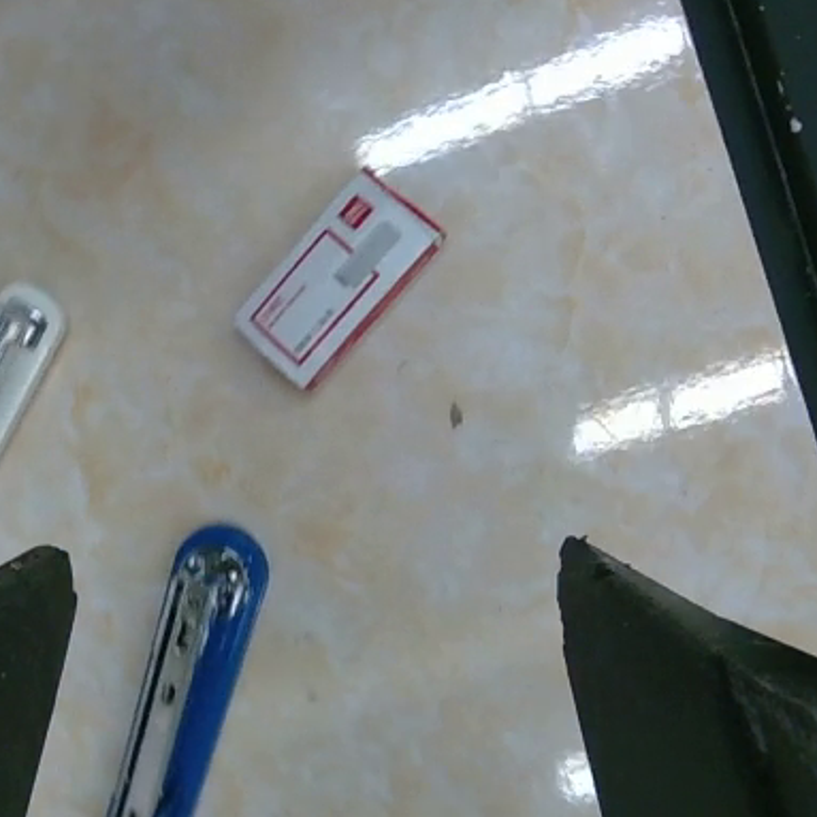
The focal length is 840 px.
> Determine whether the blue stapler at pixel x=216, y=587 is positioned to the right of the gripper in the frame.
No.
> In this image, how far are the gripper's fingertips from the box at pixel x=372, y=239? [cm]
About 16.9 cm.
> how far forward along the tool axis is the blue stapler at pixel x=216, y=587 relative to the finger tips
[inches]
About 3.1 in.
